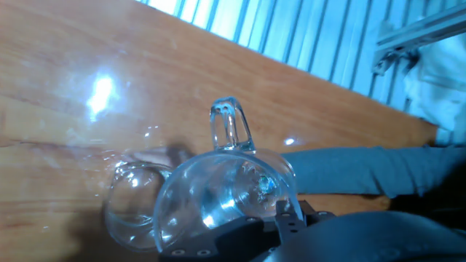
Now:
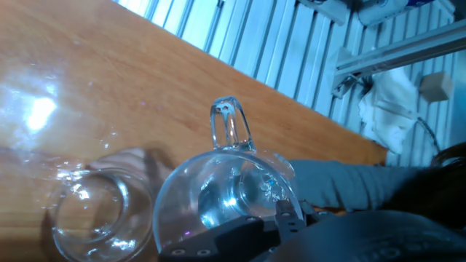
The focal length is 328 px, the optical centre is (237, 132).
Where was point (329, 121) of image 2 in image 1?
[369, 101]
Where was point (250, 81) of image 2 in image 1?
[281, 67]
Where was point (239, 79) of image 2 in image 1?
[270, 66]
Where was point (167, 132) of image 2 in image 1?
[201, 122]
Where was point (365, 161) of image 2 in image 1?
[412, 140]
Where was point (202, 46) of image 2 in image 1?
[231, 35]
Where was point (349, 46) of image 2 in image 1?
[391, 18]
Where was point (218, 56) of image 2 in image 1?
[247, 44]
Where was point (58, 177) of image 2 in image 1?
[107, 168]
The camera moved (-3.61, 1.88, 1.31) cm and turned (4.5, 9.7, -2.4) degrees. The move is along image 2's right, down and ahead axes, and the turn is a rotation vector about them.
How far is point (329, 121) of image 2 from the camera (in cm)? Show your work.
In image 1: (369, 101)
Lens distortion: small
Without the rotation = (369, 101) rotated by (-4.5, -9.7, 2.4) degrees = (308, 132)
Parallax in x = 308 - 329 = -21 px
Pixels from centre = 308 - 237 = 71 px
Depth = (focal length · move right - pixels from centre · move ahead) / parallax = (328 · (-3.61) - 71 · 1.31) / (-21) = (-1184.08 - 93.01) / (-21) = -1277.09 / (-21) = 60.8 cm
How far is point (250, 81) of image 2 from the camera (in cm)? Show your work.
In image 1: (281, 67)
Lens distortion: small
Without the rotation = (281, 67) rotated by (-4.5, -9.7, 2.4) degrees = (227, 95)
Parallax in x = 227 - 250 = -23 px
Pixels from centre = 227 - 237 = -10 px
Depth = (focal length · move right - pixels from centre · move ahead) / parallax = (328 · (-3.61) - (-10) · 1.31) / (-23) = (-1184.08 - (-13.1)) / (-23) = -1170.98 / (-23) = 50.9 cm
